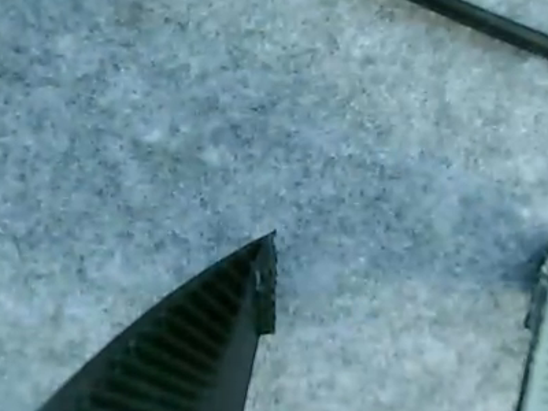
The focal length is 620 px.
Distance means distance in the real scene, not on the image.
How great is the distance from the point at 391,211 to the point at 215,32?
0.200ft

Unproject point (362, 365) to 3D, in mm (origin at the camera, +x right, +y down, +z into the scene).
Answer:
(22, 39, 154)

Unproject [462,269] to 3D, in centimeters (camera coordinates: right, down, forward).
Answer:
(4.5, 1.5, 14.7)

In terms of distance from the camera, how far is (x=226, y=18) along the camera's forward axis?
0.15 m

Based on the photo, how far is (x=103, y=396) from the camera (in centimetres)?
9.1

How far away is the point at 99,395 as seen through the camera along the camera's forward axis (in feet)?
0.30

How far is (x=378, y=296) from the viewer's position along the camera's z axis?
0.495ft

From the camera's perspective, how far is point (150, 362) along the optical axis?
0.322 ft

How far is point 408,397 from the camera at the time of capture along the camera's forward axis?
0.502ft

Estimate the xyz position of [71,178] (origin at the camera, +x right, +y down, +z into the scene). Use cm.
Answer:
(-5.1, -0.7, 15.9)

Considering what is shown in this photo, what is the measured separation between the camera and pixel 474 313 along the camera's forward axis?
14.8 cm

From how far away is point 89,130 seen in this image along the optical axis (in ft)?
0.51

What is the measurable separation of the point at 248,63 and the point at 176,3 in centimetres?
2.3

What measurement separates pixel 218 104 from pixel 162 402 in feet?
0.26

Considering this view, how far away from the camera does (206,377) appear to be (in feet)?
0.32

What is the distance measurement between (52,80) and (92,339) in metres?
0.07

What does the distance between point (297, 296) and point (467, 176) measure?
50mm

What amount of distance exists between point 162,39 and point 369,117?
0.05 m
